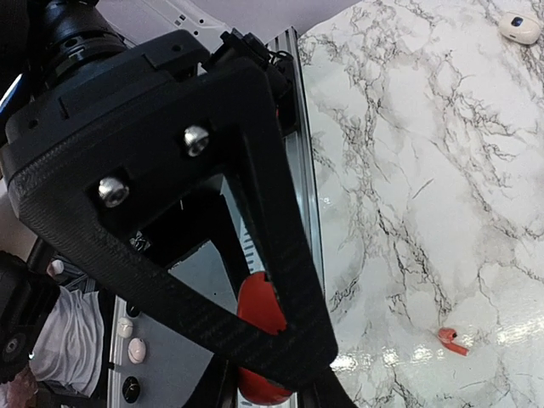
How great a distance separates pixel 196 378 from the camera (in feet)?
1.188

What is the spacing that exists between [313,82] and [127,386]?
640 millimetres

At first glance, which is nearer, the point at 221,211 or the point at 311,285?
the point at 311,285

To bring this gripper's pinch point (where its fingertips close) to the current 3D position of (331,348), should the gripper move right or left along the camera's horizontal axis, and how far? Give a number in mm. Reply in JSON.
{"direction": "right", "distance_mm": 16}

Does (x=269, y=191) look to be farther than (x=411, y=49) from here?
No

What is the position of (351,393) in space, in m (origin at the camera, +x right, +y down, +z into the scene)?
(0.080, 0.175, 0.223)

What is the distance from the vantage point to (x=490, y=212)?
0.204m

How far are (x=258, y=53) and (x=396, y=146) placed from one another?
227 millimetres

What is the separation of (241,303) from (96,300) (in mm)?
990

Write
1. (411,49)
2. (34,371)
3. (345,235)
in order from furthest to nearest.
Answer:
(34,371)
(411,49)
(345,235)

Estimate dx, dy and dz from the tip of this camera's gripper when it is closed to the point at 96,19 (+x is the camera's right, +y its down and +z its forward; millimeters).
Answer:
(-80, -137, 10)

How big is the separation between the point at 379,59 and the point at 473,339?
36.4cm

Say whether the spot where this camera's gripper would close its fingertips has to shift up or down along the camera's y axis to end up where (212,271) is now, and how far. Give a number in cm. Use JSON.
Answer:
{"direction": "down", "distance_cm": 5.2}

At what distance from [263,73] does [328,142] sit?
1.025ft

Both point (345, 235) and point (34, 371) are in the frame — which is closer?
point (345, 235)

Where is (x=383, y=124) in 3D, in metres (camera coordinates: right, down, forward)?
(0.140, -0.091, 0.318)

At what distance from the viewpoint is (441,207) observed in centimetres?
23.8

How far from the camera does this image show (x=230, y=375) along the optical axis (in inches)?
2.95

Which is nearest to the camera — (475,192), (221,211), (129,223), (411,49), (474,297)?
(129,223)

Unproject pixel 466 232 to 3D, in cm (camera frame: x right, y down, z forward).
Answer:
(17.6, 2.6, 21.4)

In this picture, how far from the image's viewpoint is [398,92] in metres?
0.319

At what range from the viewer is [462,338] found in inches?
7.15

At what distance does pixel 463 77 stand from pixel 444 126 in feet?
0.239

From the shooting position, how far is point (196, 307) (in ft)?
0.198

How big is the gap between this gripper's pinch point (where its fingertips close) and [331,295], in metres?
0.205

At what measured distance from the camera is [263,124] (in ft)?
0.229

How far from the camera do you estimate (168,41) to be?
7.6 centimetres
